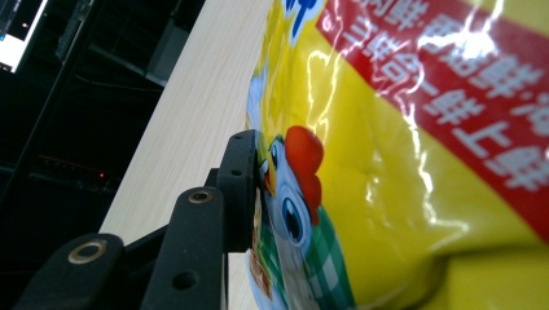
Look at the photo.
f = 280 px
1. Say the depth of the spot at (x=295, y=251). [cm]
7 cm
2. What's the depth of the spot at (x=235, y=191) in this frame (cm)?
8 cm
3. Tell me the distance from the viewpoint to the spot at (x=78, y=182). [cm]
166 cm
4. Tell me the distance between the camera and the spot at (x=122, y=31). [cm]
163 cm
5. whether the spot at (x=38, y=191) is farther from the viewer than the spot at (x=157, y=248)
yes
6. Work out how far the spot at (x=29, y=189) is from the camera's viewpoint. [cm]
132 cm
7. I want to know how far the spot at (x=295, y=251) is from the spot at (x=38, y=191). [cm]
169 cm
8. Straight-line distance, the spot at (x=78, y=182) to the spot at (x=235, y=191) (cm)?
196 cm
